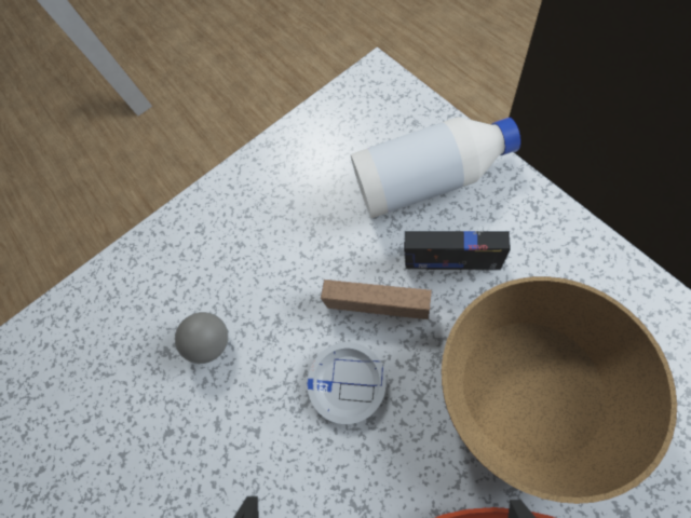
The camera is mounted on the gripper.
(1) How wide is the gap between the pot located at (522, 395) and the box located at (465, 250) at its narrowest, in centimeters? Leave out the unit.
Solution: 2.8
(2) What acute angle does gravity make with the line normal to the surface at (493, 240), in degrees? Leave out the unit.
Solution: 0
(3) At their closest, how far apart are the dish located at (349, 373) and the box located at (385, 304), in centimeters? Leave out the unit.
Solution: 2.8
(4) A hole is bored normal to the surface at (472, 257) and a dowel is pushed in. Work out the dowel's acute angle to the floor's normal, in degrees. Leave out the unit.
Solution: 90
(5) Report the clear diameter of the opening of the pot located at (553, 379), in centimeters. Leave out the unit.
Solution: 13.3
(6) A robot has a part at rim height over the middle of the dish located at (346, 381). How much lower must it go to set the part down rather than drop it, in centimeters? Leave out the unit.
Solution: 0.7
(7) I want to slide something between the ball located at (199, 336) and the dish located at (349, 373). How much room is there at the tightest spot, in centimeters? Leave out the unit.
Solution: 7.3
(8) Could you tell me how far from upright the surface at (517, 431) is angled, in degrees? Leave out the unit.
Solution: 90
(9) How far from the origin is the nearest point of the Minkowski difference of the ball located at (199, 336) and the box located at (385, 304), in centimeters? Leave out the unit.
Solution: 8.4
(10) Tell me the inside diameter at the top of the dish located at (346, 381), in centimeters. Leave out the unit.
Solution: 5.3
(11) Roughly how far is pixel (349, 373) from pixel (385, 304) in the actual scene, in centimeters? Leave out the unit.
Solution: 6.5
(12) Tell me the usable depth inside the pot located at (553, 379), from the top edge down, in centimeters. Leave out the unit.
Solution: 5.7
